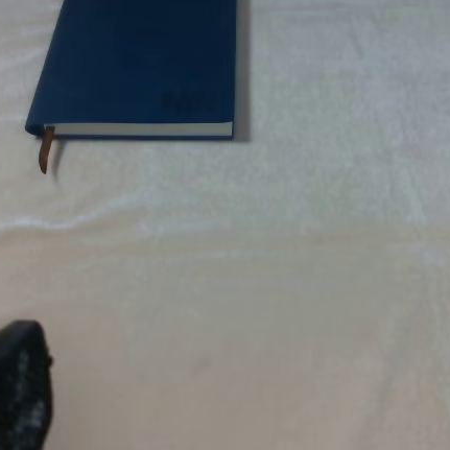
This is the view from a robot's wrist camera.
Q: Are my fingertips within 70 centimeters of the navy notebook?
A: Yep
